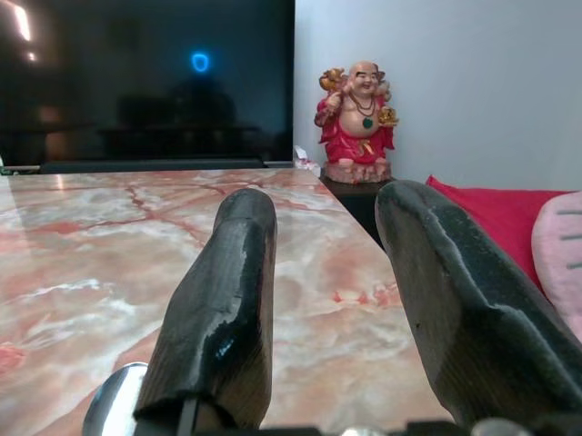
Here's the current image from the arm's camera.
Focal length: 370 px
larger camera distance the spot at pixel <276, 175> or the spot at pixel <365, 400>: The spot at pixel <276, 175>
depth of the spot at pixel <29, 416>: 219 mm
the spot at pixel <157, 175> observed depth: 835 mm
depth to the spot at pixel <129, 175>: 828 mm
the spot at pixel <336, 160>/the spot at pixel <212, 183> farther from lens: The spot at pixel <336, 160>
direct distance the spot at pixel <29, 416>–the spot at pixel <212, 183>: 575 mm
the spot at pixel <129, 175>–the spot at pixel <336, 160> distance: 871 mm
